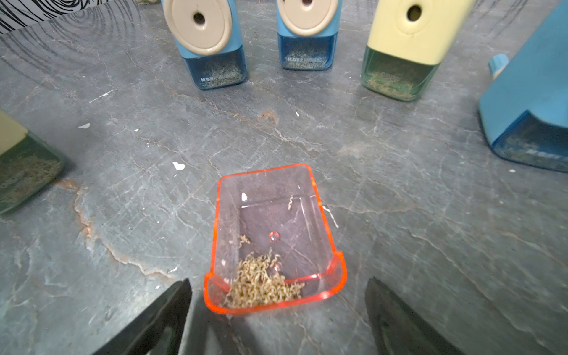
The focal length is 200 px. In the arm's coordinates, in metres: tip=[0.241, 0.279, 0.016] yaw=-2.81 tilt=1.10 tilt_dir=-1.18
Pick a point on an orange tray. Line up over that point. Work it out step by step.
Orange tray: pixel (273, 215)
Spot straight below the gripper: (280, 292)
Error right in the image ≈ -0.004 m
Error up in the image ≈ 0.040 m
Image right, in the arm's axes = (cos(yaw), sin(yaw)) = (cos(-2.81), sin(-2.81)) = (-0.946, -0.326)
Image up, in the arm's axes = (-sin(yaw), cos(yaw)) = (0.326, -0.946)
Move = error right · image right + error up · image up = -0.004 · (-0.946, -0.326) + 0.040 · (0.326, -0.946) = (0.017, -0.037) m
New position = tip + move = (0.241, 0.279) + (0.017, -0.037) = (0.258, 0.242) m
Length of the move = √(0.017² + (-0.037)²) = 0.041 m
Lined up before moving (within 0.02 m)? 0.041 ≥ 0.02, so no
